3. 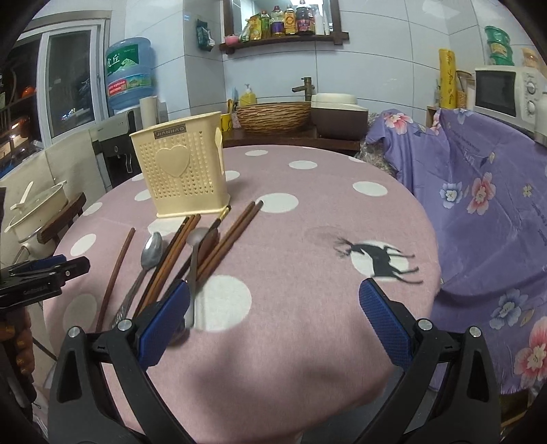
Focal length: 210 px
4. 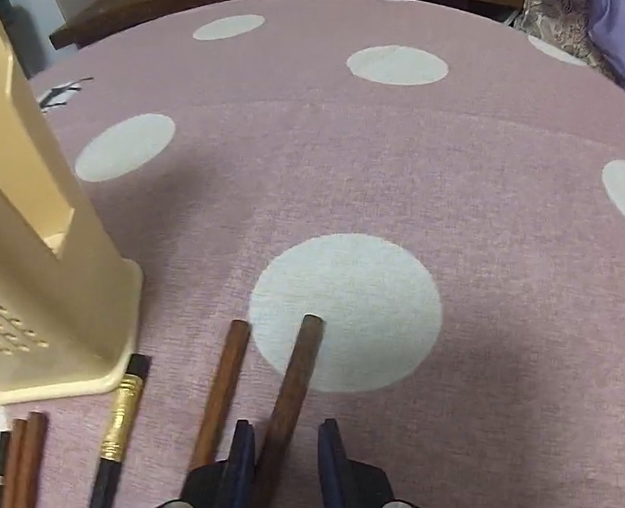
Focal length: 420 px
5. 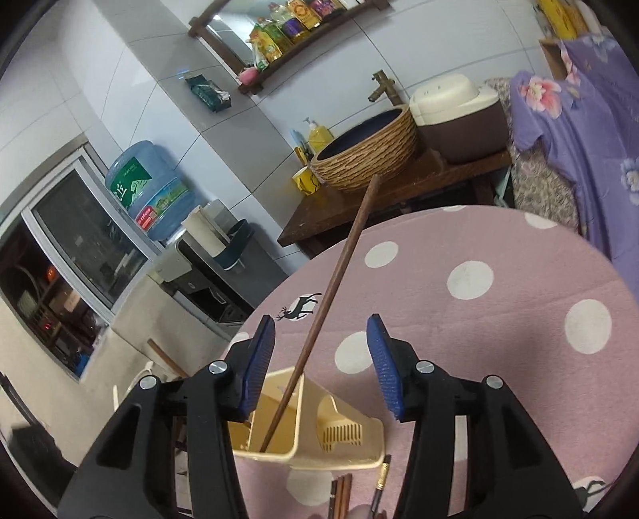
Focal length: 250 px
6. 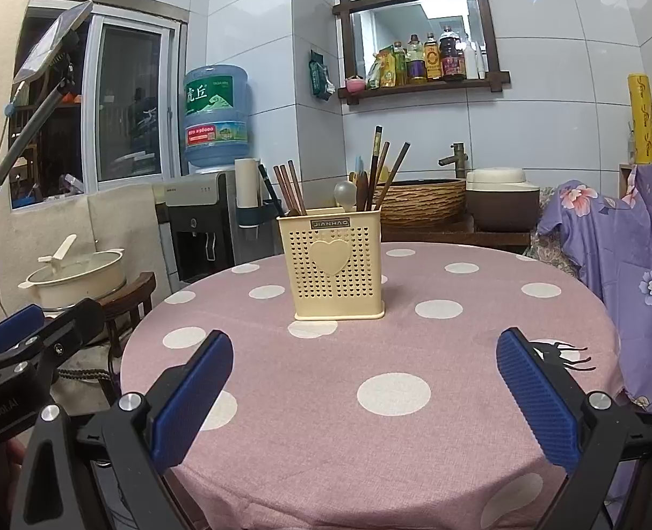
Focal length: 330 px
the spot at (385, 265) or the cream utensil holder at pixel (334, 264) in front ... the cream utensil holder at pixel (334, 264)
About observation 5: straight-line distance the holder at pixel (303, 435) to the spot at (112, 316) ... 105.6 cm
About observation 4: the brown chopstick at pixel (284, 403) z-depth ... 13.0 cm
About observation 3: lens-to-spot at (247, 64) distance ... 103.0 cm
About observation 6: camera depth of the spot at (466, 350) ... 34.9 cm
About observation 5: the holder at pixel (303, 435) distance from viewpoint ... 12.5 cm
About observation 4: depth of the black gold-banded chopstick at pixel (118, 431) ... 12.4 cm
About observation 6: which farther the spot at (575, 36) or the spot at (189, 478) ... the spot at (575, 36)
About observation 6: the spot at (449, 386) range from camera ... 29.5 cm
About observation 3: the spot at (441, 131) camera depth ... 71.1 cm
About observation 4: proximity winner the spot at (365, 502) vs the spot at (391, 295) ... the spot at (365, 502)
